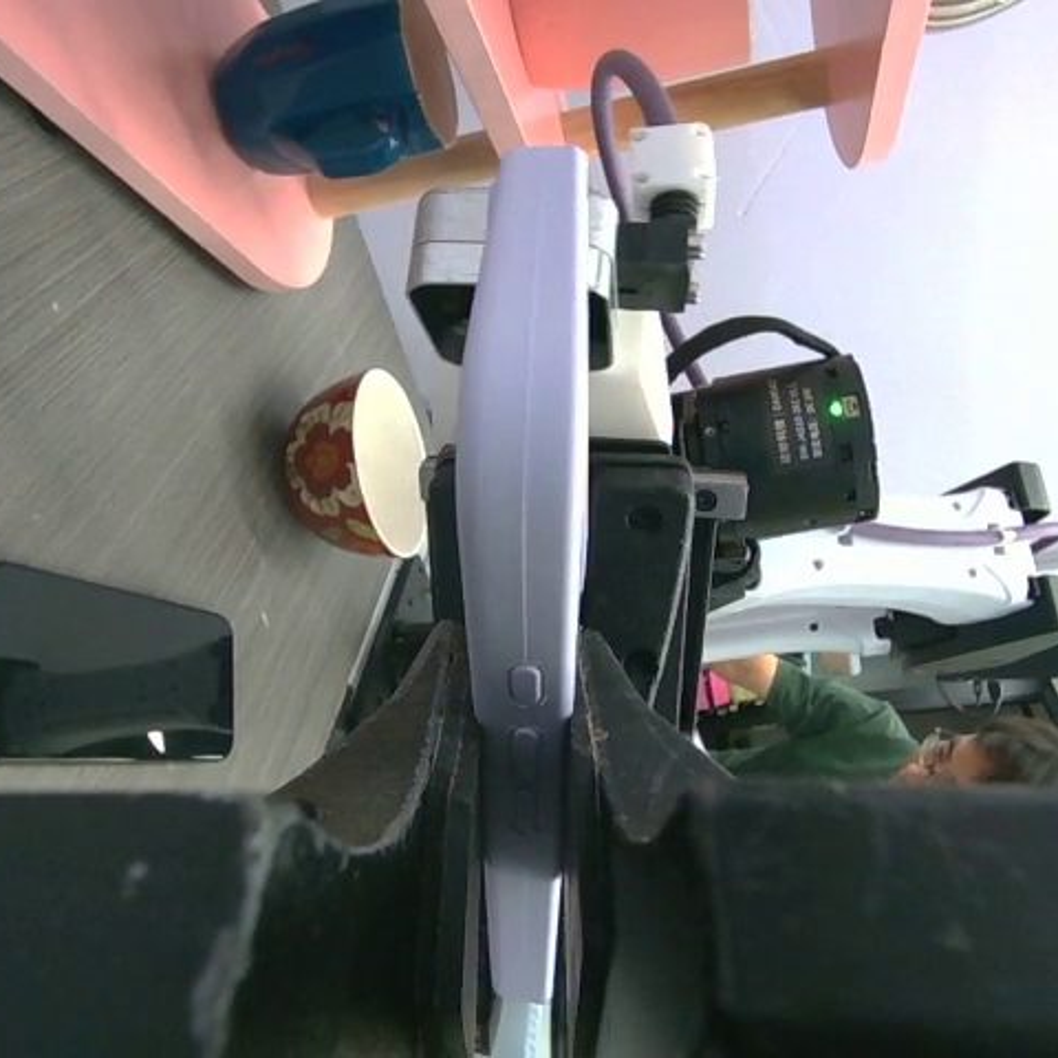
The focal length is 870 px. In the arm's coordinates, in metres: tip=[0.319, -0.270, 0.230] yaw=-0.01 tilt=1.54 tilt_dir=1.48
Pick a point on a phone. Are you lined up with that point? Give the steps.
Phone: pixel (78, 671)
Going straight down, the gripper lands: left of the image
Gap right in the image ≈ 0.111 m
Gap up in the image ≈ 0.077 m
Image right, in the arm's axes = (cos(yaw), sin(yaw)) = (cos(-0.01), sin(-0.01)) = (1.000, -0.010)
Image up, in the arm's axes = (-sin(yaw), cos(yaw)) = (0.010, 1.000)
Move = gap right * image right + gap up * image up = 0.111 * (1.000, -0.010) + 0.077 * (0.010, 1.000) = (0.112, 0.076) m
Goal = tip + move = (0.319, -0.270) + (0.112, 0.076) = (0.431, -0.194) m
Length of the move = sqrt(0.112^2 + 0.076^2) = 0.135 m
Lined up (within 0.02 m)? 0.135 >= 0.02, so no
